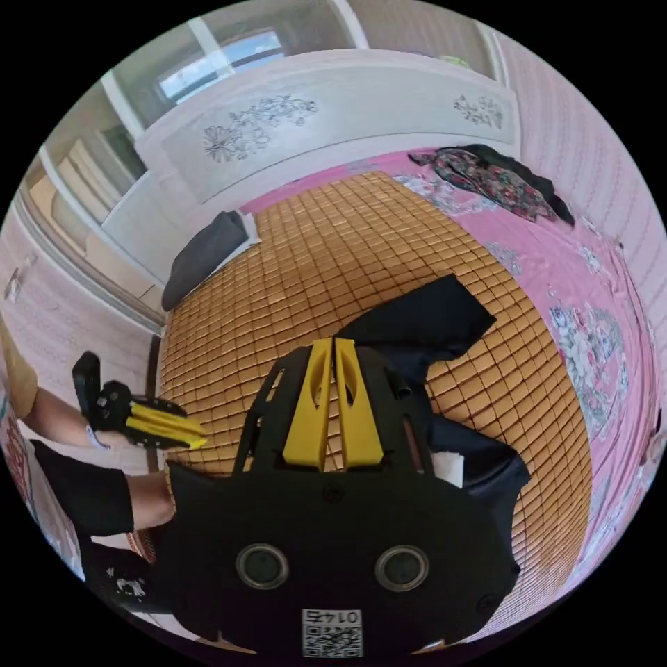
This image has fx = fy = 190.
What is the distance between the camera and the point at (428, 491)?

1.6 in.

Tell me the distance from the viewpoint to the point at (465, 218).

15.7 in.

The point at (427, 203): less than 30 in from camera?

Yes.

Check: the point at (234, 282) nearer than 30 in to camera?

Yes.

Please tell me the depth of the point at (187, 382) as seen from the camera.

15.0 in.

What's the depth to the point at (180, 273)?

20.2 in.

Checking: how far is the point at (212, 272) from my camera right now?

19.8 in.

